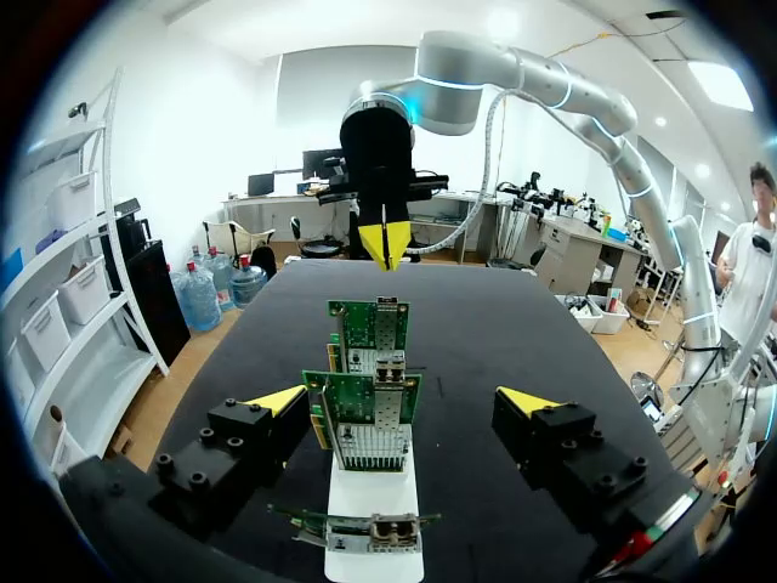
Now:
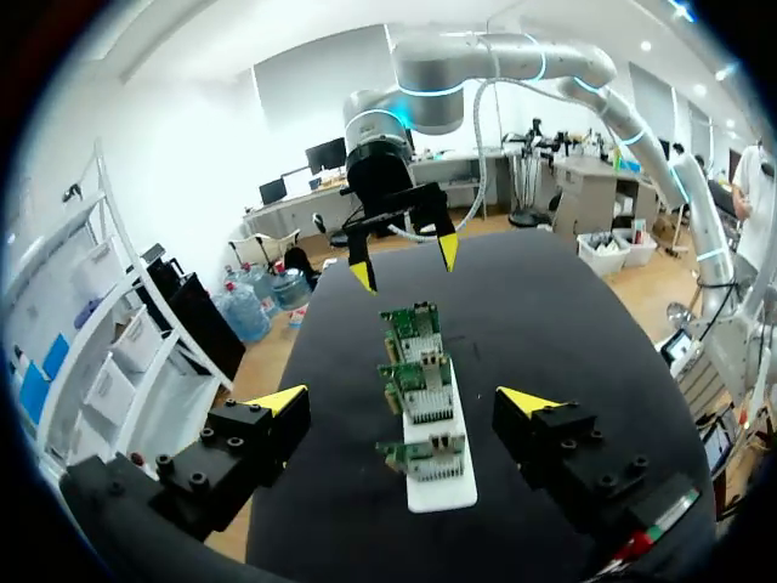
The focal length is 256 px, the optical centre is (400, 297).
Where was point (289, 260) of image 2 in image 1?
[256, 257]
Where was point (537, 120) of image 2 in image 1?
[536, 174]
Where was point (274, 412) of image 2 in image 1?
on the gripper
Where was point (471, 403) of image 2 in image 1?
[428, 452]
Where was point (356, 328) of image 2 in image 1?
[300, 332]
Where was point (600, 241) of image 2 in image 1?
[573, 303]
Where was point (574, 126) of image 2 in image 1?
[570, 188]
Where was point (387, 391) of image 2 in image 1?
[313, 415]
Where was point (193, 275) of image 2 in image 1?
[159, 242]
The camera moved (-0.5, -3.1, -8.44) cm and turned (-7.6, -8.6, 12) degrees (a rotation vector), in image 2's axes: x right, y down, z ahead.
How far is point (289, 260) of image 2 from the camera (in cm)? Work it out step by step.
In image 1: (256, 257)
Lens distortion: too large to triangulate
Estimated depth ≈ 200.5 cm
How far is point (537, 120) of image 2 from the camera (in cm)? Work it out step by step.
In image 1: (536, 174)
Lens distortion: too large to triangulate
Estimated depth ≈ 156.0 cm
